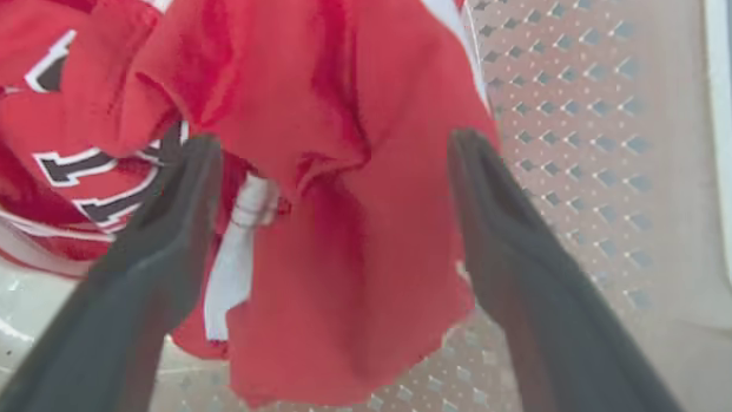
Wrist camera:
Give the depth of the clothes @ (307,47) relative to the camera. Give it in centimetres. Answer in a sentence.
Answer:
Relative to the camera, the clothes @ (307,47) sits at a depth of 15.1 cm.
Is the point at (197,399) nearer to the point the photo was taken from than the point at (17,200)? (Y/N)
Answer:
N.
What is the depth value of the point at (349,33)? Give it in centimetres. Answer in a sentence.
Answer:
The point at (349,33) has a depth from the camera of 15.1 cm.
At what distance from the camera does the point at (660,315) appear? Give it in centimetres. Answer in a sentence.
Answer:
From where the picture was taken, the point at (660,315) is about 19.9 cm away.
please estimate depth for the point at (543,108)
Give it in centimetres. Answer in a sentence.
Answer:
Measured from the camera, the point at (543,108) is 24.8 cm away.
How far does the point at (378,203) lie from the point of view of this shot? Give it in centimetres. Answer in a sentence.
Answer:
The depth of the point at (378,203) is 14.5 cm.
